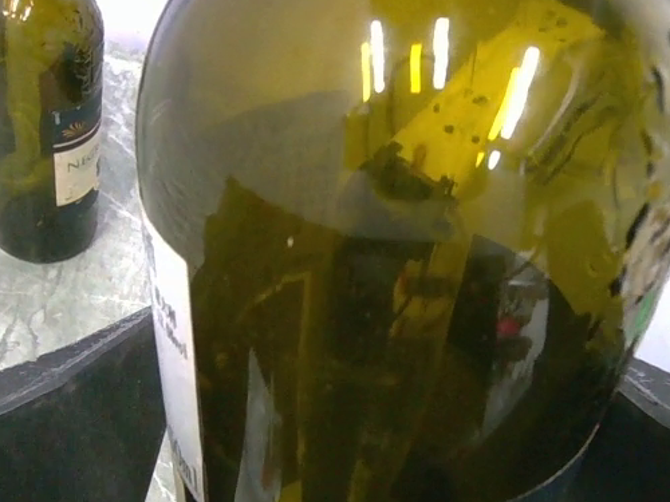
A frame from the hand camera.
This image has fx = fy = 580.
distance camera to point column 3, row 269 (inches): 17.0
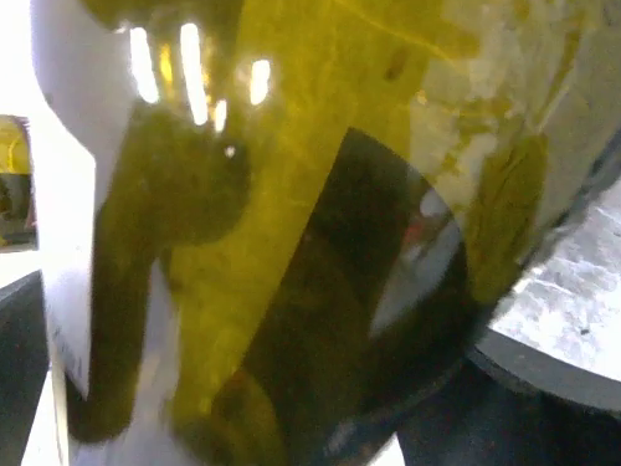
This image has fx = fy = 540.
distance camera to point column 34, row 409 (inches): 4.8
